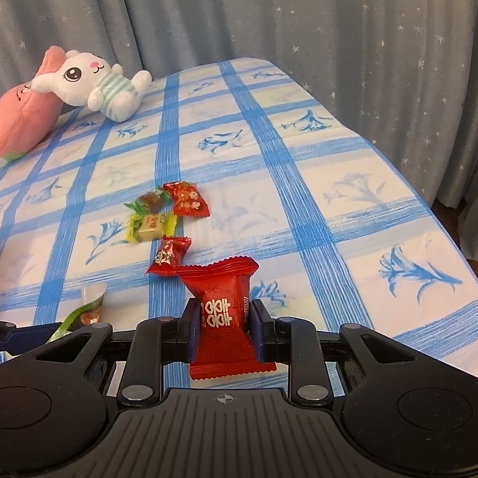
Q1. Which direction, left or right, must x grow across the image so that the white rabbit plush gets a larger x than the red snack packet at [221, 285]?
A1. left

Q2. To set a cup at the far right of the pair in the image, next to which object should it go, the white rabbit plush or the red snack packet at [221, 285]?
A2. the red snack packet

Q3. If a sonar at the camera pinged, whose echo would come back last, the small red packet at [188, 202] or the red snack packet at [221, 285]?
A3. the small red packet

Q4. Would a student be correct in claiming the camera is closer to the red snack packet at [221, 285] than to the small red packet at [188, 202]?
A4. yes

